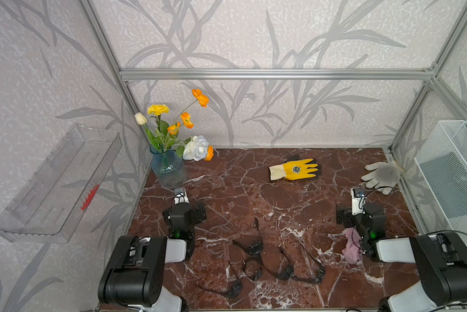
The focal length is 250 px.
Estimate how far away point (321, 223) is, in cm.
97.8
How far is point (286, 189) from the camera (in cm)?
108.2
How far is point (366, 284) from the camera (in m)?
0.84
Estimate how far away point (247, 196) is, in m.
1.06
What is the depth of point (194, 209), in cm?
87.2
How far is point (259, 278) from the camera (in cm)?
84.7
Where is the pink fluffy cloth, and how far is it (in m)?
(352, 251), 0.848 m
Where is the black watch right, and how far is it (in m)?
(319, 279), 0.803 m
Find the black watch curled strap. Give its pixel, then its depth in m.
(254, 268), 0.868 m
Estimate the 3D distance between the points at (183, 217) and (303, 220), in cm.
47.2
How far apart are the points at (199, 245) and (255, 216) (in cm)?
23.5
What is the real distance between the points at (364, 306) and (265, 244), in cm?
37.0
